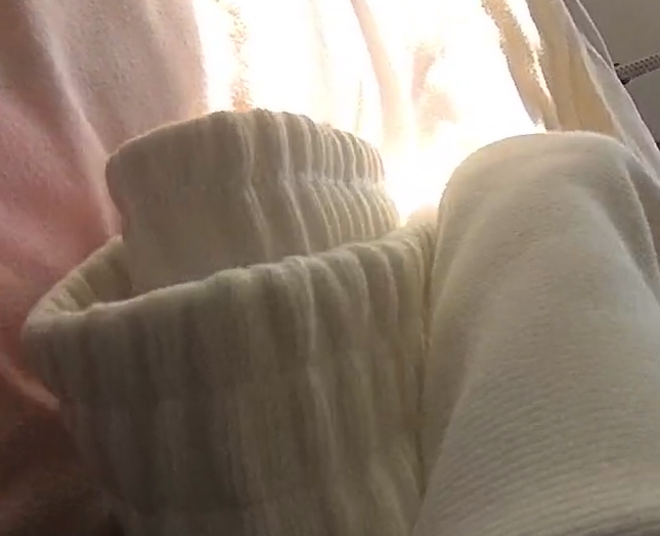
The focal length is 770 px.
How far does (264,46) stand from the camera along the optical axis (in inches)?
8.91

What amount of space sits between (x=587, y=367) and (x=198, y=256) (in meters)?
0.05

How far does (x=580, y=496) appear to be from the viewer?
6.4 centimetres

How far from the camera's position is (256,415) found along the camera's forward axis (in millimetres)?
80

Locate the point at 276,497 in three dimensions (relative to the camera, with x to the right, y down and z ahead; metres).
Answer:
(-0.006, 0.025, 0.080)

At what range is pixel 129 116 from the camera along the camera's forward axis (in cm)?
17.4

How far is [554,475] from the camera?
0.219 ft

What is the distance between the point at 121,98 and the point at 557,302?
12.6 cm

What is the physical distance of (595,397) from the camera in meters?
0.07

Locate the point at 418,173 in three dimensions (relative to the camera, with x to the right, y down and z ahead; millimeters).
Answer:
(32, -35, 280)

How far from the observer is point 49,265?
0.461ft

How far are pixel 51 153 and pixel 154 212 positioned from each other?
2.71 inches

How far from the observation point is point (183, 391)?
0.262 ft

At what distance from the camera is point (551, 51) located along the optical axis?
0.44m

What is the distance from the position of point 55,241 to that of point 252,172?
6.6cm

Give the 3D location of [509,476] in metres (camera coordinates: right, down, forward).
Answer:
(0.017, 0.020, 0.069)
